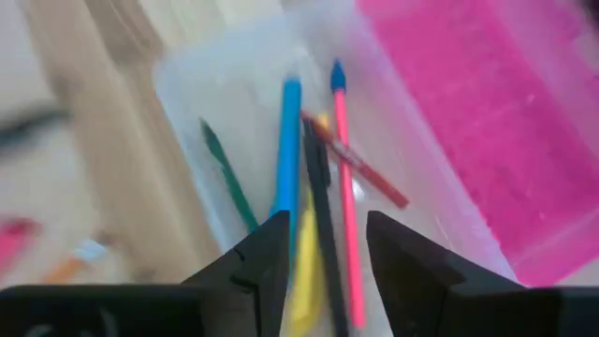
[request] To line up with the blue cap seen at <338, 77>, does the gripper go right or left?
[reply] right
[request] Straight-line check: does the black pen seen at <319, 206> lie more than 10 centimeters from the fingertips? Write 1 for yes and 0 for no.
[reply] 0
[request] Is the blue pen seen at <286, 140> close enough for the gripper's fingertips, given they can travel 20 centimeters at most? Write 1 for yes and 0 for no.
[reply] 1
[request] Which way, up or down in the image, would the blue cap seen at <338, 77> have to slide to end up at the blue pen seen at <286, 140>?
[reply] down
